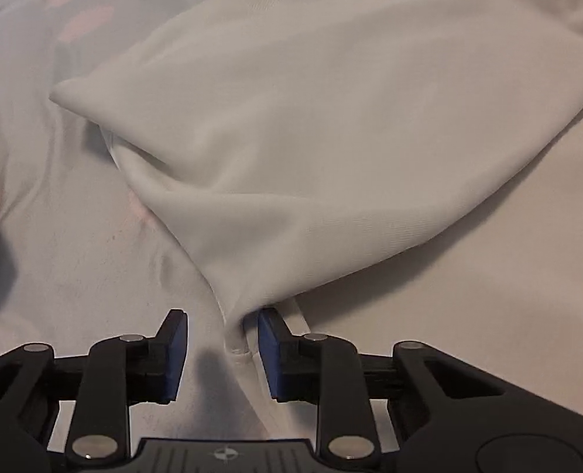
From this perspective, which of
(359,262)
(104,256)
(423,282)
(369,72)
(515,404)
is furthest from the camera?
(369,72)

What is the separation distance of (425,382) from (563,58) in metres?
0.312

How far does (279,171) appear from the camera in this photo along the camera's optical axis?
23.1cm

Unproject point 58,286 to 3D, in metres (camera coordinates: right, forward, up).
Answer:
(-0.131, 0.224, -0.030)

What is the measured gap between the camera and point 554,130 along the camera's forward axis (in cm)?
23.8

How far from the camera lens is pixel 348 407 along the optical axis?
7.7 centimetres

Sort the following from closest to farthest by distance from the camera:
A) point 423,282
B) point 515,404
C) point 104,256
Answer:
point 515,404 < point 423,282 < point 104,256

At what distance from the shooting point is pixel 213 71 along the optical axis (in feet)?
0.885

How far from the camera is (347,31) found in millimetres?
292

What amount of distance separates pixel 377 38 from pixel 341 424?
28.3 cm

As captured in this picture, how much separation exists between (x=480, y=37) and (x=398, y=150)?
0.145 meters

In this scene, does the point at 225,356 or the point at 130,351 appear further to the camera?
the point at 225,356

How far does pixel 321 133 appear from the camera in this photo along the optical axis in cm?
24.7

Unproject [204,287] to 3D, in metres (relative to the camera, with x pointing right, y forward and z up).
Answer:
(-0.043, 0.216, -0.026)

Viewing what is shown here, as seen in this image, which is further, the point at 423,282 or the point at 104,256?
the point at 104,256

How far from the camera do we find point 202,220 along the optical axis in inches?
7.78

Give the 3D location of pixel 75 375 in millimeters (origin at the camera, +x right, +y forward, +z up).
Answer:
(-48, 87, -32)

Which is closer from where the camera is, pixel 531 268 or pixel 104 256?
pixel 531 268

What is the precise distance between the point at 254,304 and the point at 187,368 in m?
0.051

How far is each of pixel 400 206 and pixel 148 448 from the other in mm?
158

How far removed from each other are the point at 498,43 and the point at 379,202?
18.8 centimetres

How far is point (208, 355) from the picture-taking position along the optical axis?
19.5cm

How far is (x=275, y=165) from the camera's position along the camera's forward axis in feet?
0.761
